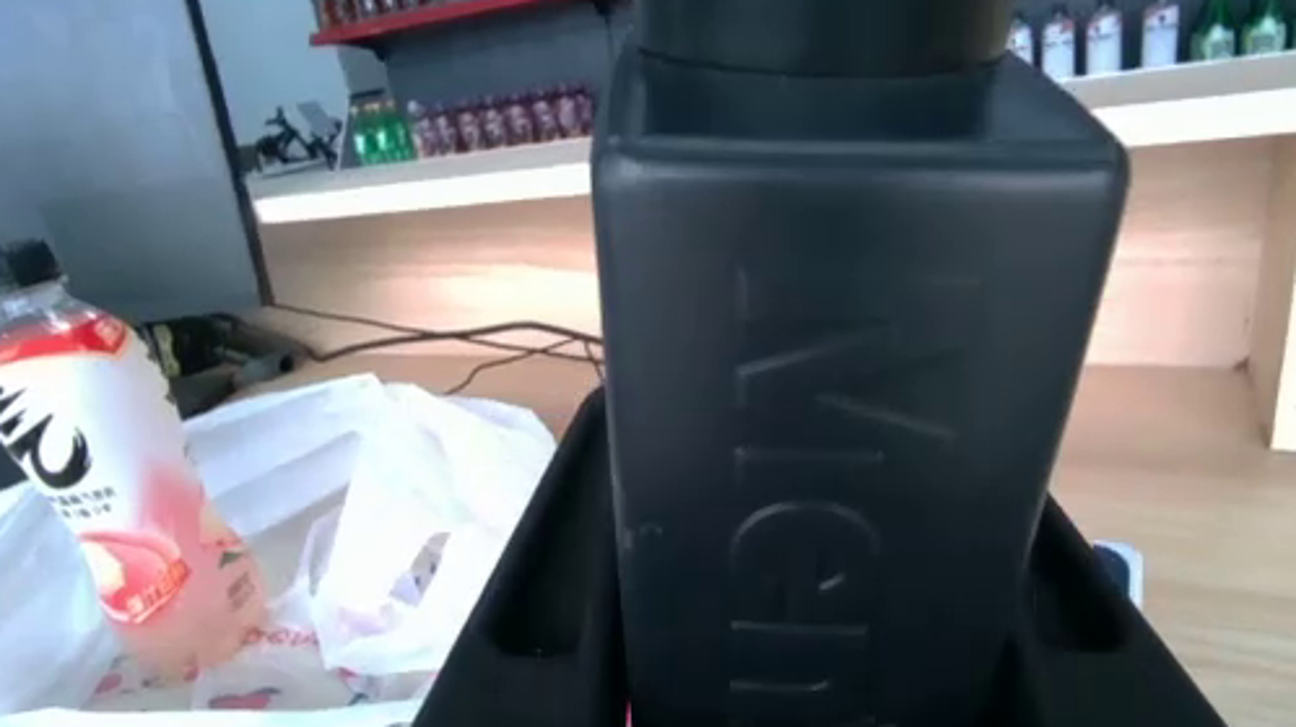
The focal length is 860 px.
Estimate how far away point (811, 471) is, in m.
0.066
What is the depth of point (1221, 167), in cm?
46.5
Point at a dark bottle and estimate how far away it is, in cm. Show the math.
Position in the image: (850, 364)
Edge pixels: (609, 385), (1073, 385)
Size in pixels = 1073 - 609 = 464 px
Real size ≈ 3.4 cm
Depth = focal length * real size / size in pixels = 860 * 3.4 / 464 = 6.3 cm
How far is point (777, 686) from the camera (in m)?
0.079
